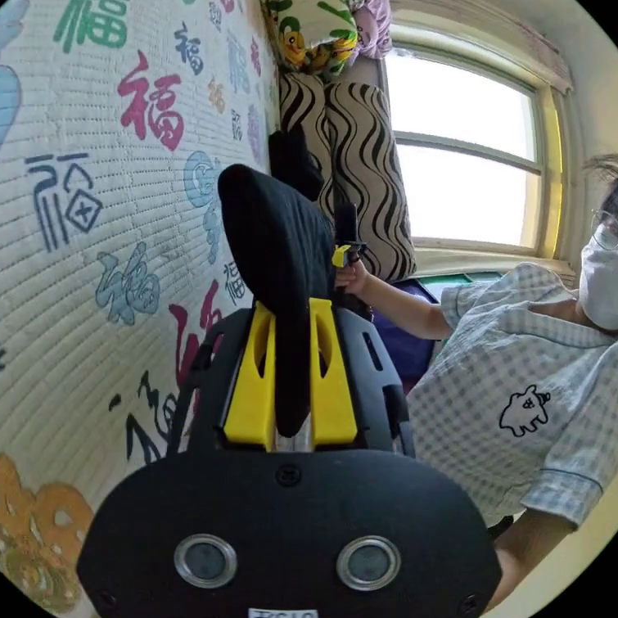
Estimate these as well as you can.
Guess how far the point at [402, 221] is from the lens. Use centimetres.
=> Roughly 108.2 centimetres from the viewpoint.
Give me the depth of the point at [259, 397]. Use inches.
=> I'd estimate 2.9 inches.
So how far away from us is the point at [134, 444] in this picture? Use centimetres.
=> About 16.9 centimetres from the camera.
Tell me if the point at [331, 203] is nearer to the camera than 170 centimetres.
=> Yes.
